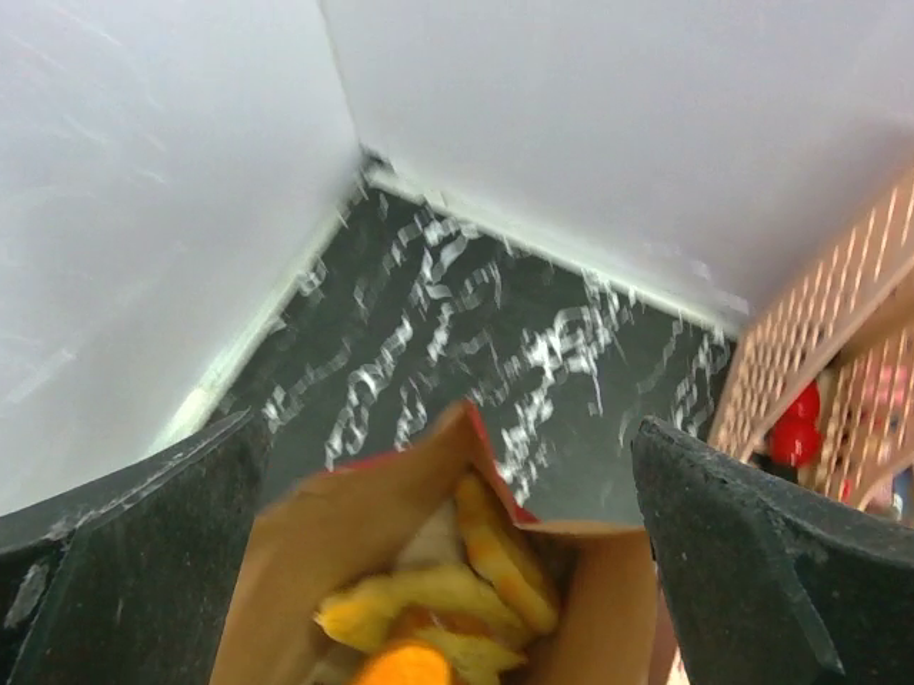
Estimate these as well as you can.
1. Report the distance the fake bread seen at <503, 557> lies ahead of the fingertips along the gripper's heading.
8.6 cm
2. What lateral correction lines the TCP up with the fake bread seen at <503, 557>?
right 3.5 cm
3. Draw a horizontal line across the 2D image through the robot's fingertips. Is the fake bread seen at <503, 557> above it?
no
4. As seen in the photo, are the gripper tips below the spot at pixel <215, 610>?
no
